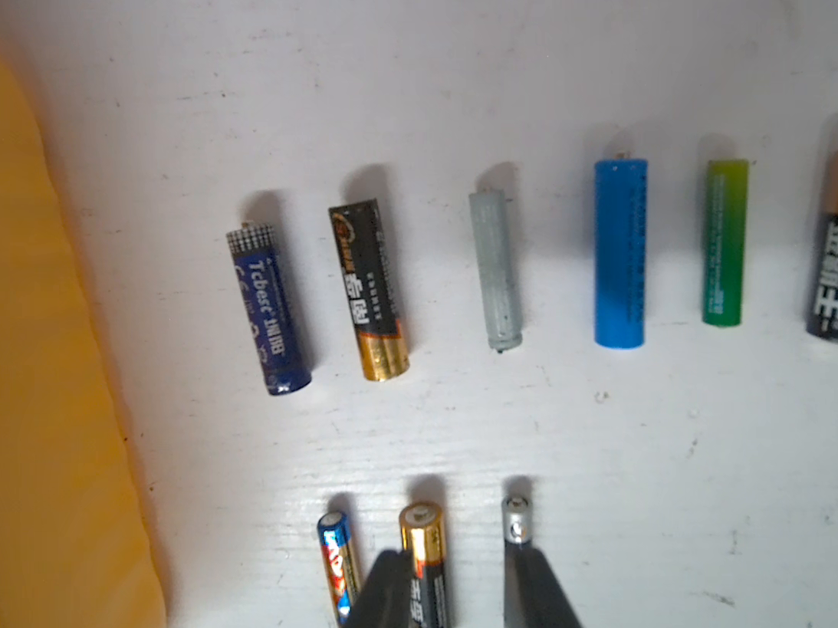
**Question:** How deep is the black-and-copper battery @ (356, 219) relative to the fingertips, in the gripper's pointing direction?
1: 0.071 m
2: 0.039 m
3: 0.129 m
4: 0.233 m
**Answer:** 1

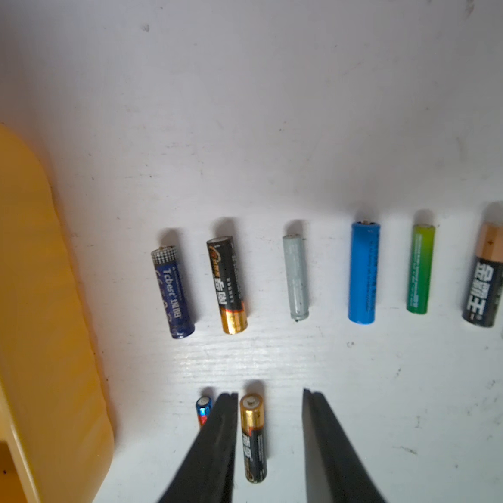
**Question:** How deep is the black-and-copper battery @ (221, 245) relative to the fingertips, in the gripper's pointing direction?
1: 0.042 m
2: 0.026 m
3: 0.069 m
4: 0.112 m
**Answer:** 3

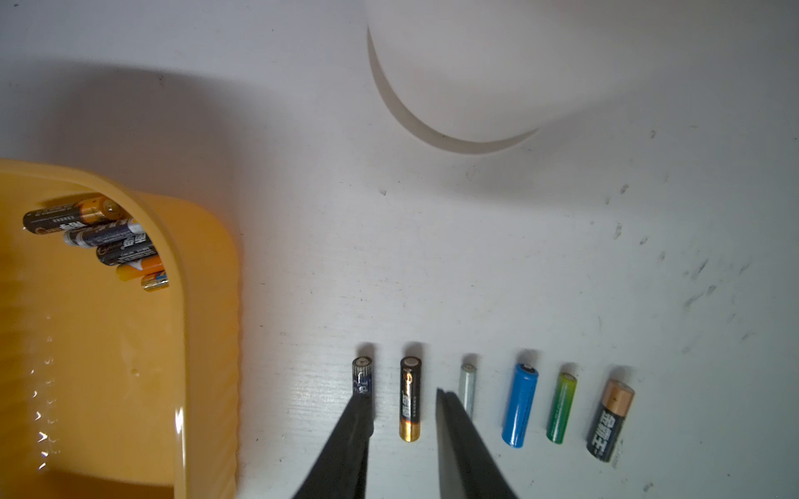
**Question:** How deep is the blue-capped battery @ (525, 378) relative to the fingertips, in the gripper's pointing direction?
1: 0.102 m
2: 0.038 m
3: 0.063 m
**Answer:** 3

